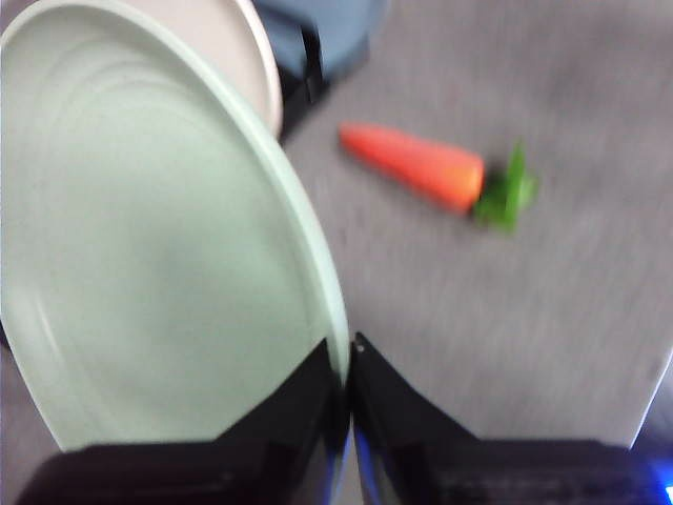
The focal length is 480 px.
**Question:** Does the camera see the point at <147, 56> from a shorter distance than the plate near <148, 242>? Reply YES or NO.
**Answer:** YES

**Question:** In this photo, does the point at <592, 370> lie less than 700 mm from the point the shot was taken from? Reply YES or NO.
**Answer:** YES

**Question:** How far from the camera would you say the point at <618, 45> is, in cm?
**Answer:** 45.2 cm

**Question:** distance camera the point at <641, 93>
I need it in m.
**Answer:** 0.428 m

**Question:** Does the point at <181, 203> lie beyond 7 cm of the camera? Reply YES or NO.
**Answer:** YES

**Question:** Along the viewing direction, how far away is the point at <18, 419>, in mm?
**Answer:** 371 mm

